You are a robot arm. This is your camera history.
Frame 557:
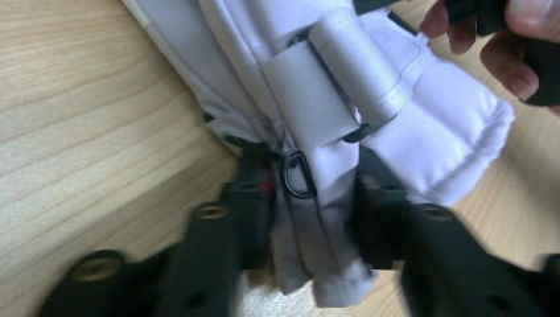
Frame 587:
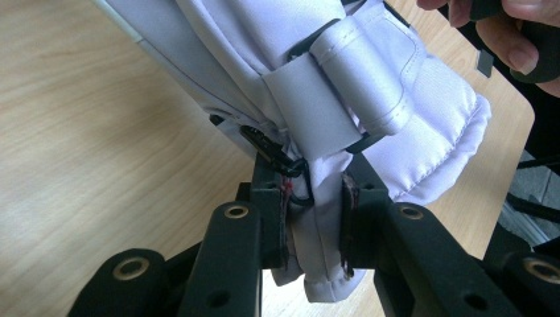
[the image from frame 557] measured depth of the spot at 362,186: 8.1 centimetres
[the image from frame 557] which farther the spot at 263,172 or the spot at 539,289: the spot at 263,172
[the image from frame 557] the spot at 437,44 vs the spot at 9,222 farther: the spot at 437,44
